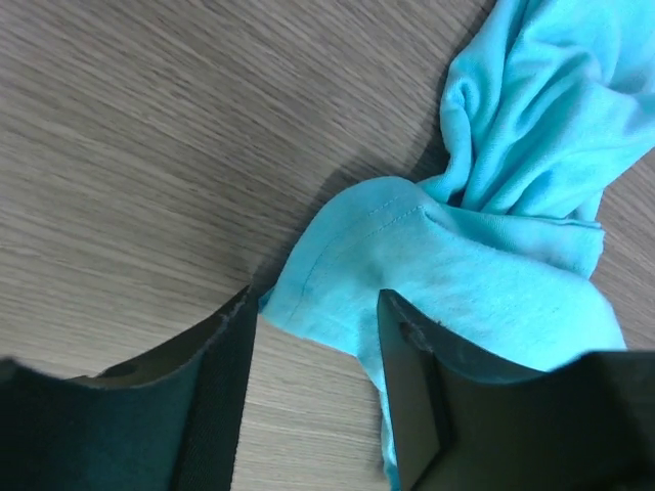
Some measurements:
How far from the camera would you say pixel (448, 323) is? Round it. 15 centimetres
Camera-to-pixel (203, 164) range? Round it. 13 centimetres
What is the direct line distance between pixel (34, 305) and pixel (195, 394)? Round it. 9 centimetres
